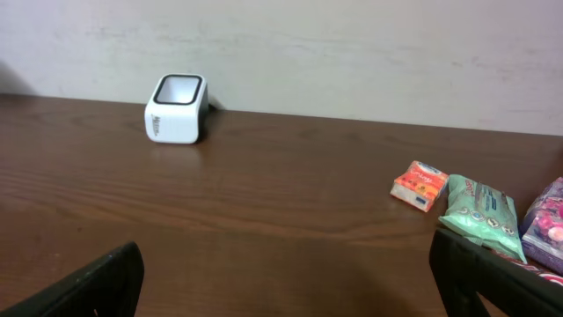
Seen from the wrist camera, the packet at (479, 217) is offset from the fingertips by 22.3 centimeters to the right.
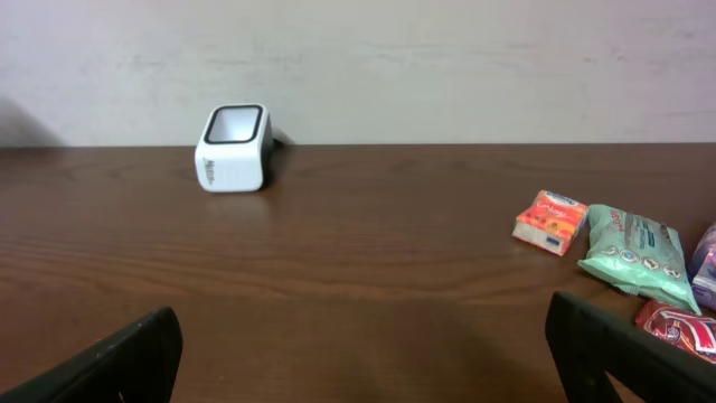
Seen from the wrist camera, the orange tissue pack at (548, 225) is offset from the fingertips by 19.6 centimeters to the right.
